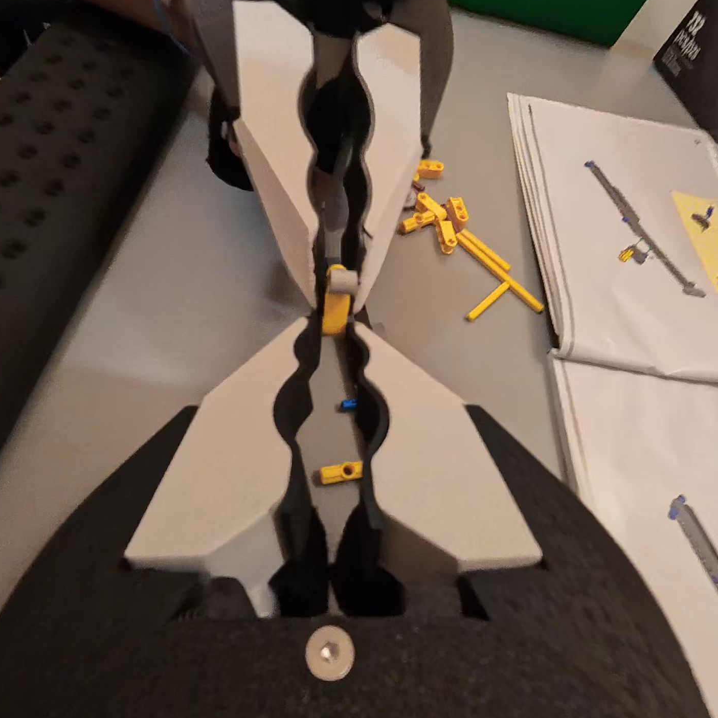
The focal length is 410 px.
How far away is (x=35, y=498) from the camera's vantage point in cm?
16.0

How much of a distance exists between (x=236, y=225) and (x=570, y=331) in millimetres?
202

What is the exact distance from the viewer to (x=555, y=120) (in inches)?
14.13

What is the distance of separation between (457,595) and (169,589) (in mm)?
42

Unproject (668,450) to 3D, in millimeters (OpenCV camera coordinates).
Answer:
(161, 49, 225)

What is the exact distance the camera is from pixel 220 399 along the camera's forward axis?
0.095 meters

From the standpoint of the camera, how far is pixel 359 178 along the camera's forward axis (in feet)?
0.459

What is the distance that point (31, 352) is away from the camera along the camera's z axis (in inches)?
6.96

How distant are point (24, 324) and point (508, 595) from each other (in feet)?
0.701

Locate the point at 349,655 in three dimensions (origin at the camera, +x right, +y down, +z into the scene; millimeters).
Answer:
(-2, 36, 49)

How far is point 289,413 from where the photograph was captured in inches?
3.87

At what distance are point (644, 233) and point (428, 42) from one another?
23.4 cm

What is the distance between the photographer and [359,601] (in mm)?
166

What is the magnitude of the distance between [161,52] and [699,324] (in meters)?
0.395

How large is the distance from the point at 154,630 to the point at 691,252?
14.83 inches

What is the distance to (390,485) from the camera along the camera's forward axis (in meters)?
0.076

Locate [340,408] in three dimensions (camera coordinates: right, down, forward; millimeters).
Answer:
(-11, 26, 205)

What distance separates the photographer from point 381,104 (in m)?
0.143
